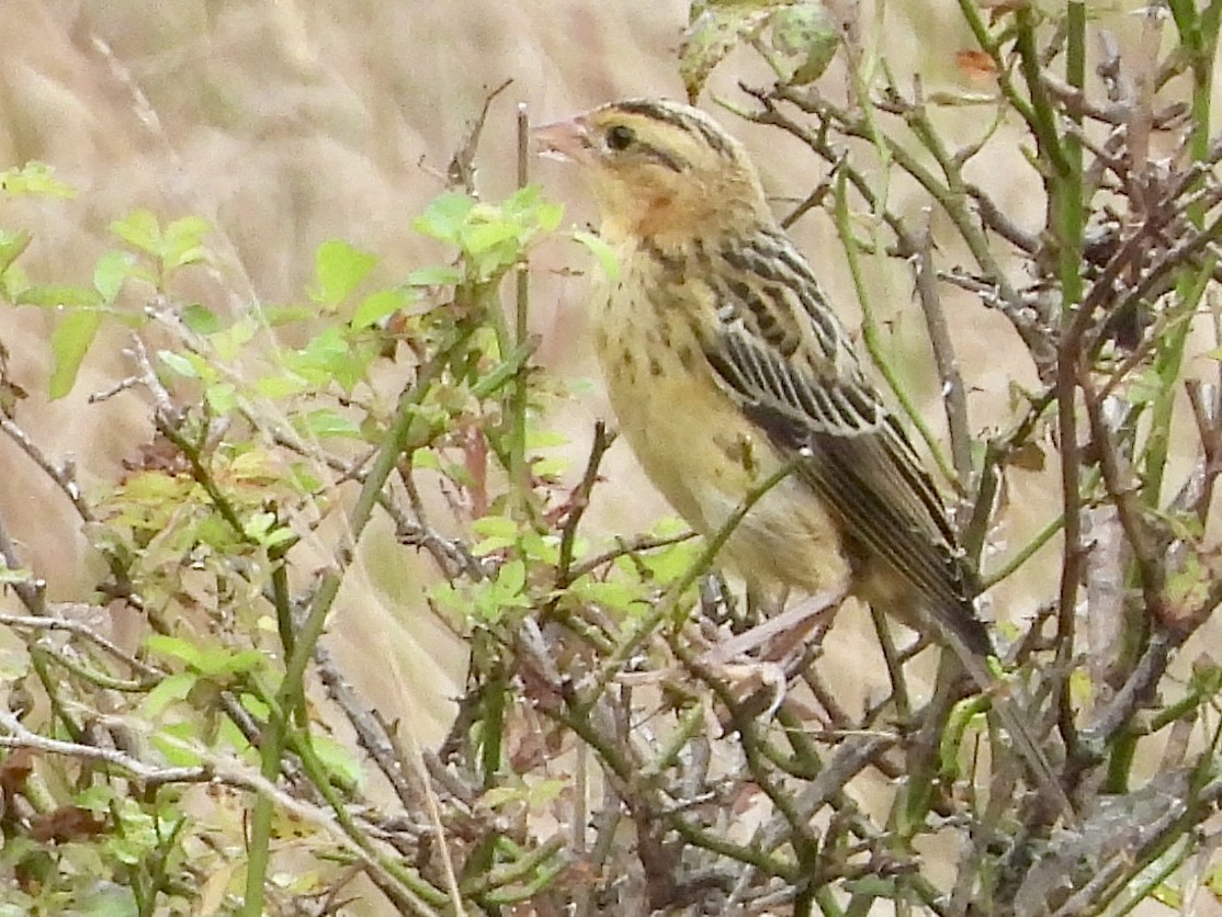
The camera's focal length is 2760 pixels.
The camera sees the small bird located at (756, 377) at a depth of 51.4 cm.
